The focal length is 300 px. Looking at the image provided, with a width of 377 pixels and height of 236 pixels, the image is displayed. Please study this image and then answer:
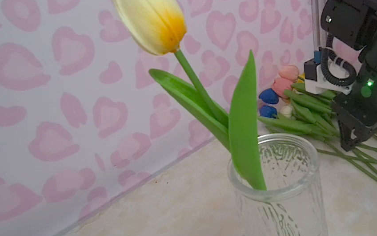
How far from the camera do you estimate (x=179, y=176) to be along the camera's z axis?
22.08 inches

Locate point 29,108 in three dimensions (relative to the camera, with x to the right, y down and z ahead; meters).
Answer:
(-0.217, -0.011, 0.505)

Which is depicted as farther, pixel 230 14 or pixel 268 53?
pixel 268 53

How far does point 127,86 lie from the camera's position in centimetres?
56.2

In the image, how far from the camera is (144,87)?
1.892ft

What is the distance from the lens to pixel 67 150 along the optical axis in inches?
21.33

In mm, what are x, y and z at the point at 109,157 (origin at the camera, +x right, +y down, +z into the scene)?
(-129, 66, 578)

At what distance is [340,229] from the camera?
0.35 metres

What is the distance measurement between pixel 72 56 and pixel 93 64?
29mm

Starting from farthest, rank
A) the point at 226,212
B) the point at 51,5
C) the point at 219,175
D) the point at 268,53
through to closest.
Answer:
the point at 268,53
the point at 219,175
the point at 51,5
the point at 226,212

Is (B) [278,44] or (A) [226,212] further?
(B) [278,44]

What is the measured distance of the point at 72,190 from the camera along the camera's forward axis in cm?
56.2

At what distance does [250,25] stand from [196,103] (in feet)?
1.64

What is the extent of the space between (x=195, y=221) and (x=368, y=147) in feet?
1.02

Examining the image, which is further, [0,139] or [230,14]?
[230,14]

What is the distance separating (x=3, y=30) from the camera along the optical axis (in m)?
0.47

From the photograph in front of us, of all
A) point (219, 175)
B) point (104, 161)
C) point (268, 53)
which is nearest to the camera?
point (219, 175)

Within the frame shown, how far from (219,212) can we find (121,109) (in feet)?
0.79

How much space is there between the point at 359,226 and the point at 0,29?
531 mm

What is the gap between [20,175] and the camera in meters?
0.52

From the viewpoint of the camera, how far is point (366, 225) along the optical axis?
0.35 meters

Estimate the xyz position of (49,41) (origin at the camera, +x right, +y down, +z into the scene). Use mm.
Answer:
(-187, -102, 495)

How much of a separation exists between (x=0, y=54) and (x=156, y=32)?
14.81 inches
